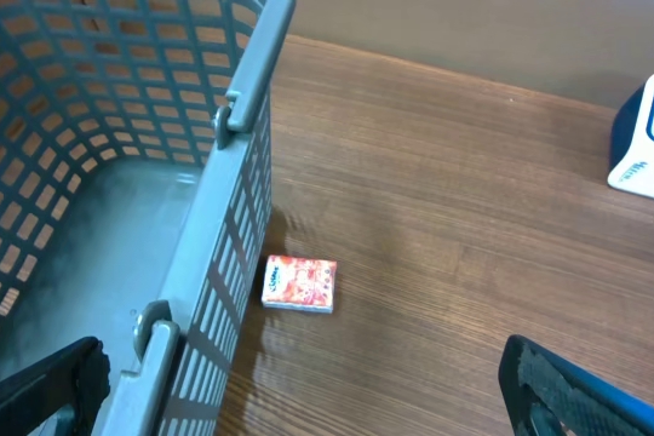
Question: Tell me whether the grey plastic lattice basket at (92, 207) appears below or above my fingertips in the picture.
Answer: above

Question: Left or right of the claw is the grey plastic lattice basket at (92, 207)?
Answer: left

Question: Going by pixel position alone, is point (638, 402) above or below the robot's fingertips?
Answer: below

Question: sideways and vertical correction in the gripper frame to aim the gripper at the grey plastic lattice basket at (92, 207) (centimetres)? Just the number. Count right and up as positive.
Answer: -24.7, -11.6

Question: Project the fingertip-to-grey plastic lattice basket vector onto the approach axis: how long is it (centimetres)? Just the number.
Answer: 34.2

